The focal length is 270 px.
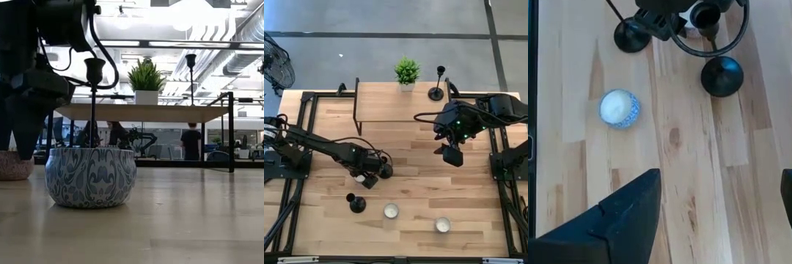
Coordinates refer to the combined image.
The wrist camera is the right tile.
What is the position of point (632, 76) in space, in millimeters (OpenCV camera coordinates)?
(-46, -96, 489)

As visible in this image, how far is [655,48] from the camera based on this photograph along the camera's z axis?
1.599ft

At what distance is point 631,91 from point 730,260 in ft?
1.026

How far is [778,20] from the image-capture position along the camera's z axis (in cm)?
43.1

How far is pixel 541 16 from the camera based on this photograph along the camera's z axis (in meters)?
0.578

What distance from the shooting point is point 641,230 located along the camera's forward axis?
81mm

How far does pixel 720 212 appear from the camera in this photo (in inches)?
15.65

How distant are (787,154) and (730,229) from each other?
14.0cm

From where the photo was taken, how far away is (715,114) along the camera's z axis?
431mm

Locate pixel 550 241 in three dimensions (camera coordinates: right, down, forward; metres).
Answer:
(-0.016, 0.016, 0.042)

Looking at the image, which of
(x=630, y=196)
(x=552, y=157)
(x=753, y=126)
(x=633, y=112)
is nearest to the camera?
(x=630, y=196)

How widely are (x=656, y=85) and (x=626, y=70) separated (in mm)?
64

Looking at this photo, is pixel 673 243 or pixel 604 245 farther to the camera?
pixel 673 243

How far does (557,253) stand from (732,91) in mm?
411

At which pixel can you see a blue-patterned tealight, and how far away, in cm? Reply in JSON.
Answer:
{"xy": [620, 108], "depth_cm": 45.0}

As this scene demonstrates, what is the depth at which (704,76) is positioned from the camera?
0.439m

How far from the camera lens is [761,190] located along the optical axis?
0.387m

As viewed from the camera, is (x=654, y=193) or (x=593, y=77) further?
(x=593, y=77)
